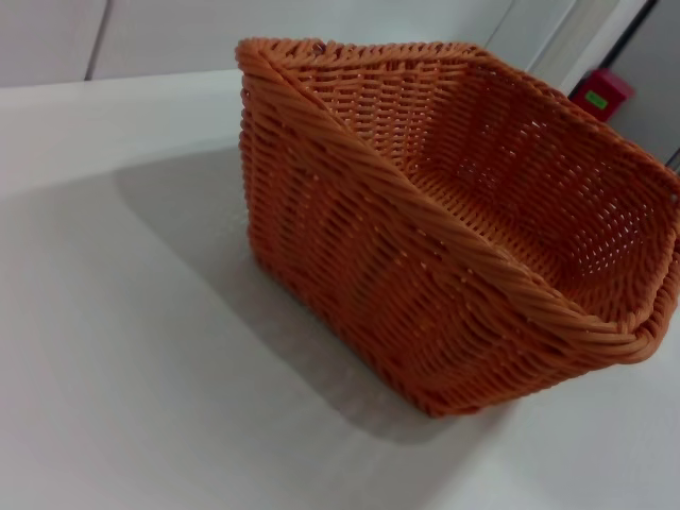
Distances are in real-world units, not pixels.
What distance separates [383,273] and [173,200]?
12.4cm

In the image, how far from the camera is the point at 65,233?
0.875 ft

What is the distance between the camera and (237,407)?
23.8 cm

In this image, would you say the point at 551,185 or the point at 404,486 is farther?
the point at 551,185

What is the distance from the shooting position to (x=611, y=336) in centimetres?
20.3

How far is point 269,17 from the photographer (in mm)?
457

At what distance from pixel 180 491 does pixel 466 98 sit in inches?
13.35

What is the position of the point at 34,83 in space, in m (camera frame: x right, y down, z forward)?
(-0.154, -0.090, 0.338)

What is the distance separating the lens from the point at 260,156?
0.876 ft

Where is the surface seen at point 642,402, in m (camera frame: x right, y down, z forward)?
(0.177, 0.083, 0.373)

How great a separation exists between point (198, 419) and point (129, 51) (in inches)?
9.50

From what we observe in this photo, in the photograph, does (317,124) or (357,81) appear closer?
(317,124)

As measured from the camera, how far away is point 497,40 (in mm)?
904

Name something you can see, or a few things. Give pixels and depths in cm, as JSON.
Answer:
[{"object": "orange basket", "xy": [446, 223], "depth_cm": 21.4}]

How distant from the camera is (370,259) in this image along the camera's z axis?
249mm

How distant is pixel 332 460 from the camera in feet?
0.783

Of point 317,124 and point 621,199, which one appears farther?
point 621,199

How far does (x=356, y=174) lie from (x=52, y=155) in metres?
0.156
